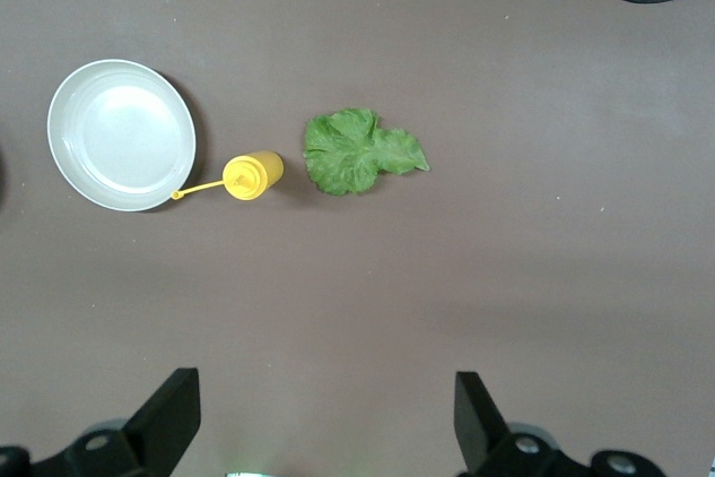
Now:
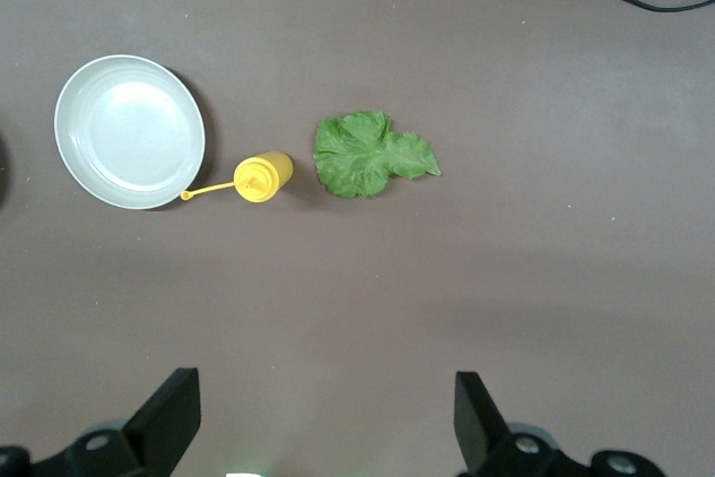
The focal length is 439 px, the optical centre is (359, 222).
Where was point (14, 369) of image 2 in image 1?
[13, 373]
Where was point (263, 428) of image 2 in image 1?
[261, 427]
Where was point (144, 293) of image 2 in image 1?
[140, 294]
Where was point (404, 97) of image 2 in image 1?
[391, 94]
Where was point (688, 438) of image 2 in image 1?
[684, 426]
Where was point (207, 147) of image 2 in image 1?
[198, 148]
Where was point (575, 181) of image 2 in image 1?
[563, 173]
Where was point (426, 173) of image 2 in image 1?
[415, 168]
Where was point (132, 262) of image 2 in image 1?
[128, 264]
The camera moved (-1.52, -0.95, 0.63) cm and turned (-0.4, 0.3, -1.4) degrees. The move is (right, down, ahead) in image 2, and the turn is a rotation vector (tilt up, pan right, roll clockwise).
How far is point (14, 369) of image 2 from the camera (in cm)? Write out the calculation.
Same point in image 1: (13, 373)
Lens distortion: small
With the camera's turn undone = (13, 373) rotated by (0.4, -0.3, 1.4) degrees = (7, 362)
Shift in x = 7 - 14 = -7 px, too small to triangulate
Depth by eye ≈ 67.1 cm
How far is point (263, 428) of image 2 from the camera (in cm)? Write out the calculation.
Same point in image 1: (261, 427)
Lens distortion: small
With the camera's turn undone = (261, 427) rotated by (0.4, -0.3, 1.4) degrees = (254, 421)
Shift in x = 254 - 263 = -9 px, too small to triangulate
Depth by eye ≈ 68.5 cm
